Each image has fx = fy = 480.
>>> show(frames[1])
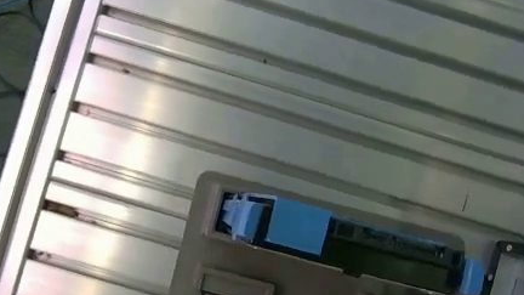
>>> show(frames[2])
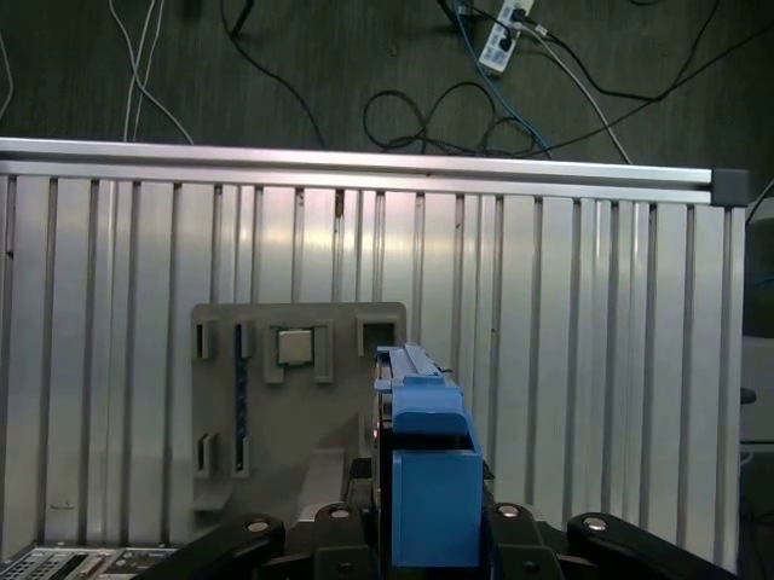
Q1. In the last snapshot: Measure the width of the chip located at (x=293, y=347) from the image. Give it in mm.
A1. Roughly 32mm.

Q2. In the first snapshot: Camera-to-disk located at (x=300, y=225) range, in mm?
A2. Estimated at 219mm.

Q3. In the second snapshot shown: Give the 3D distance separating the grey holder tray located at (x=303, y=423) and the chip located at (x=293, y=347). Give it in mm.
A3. About 75mm, straight-line.

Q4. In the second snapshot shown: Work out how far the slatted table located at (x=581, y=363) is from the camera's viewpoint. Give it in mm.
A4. Roughly 483mm from the viewpoint.

